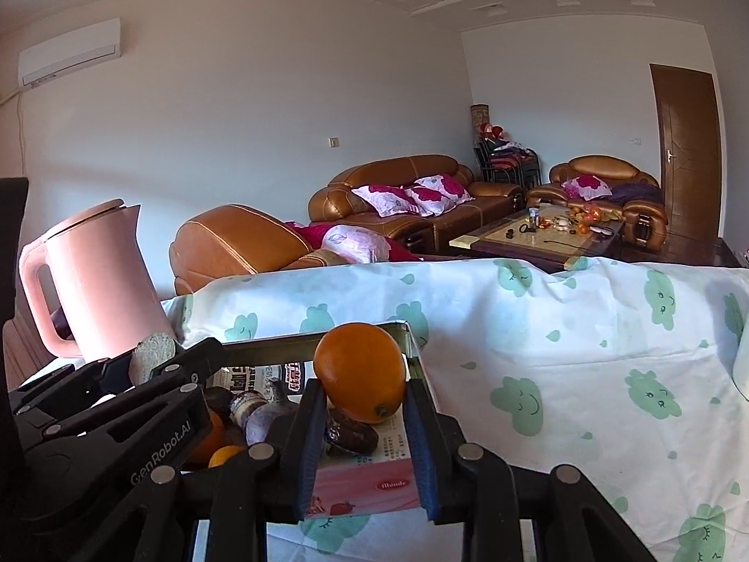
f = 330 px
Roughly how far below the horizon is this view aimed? 23 degrees.
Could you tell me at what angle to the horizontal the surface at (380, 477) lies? 81 degrees.
